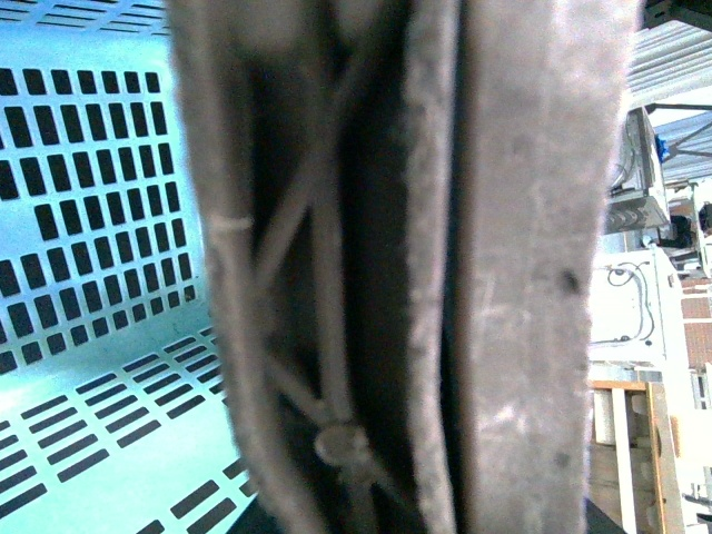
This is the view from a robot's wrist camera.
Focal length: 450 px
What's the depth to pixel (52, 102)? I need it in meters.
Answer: 0.24 meters
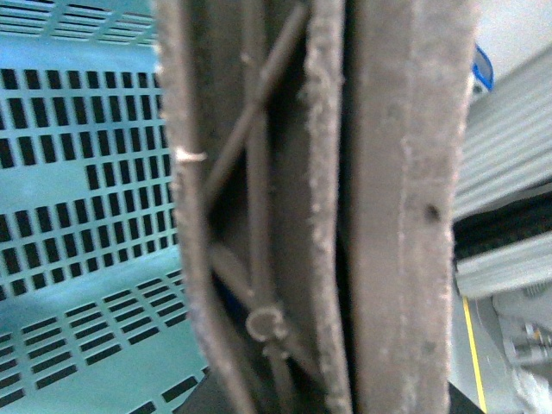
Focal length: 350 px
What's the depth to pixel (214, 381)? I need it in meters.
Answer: 0.06 meters
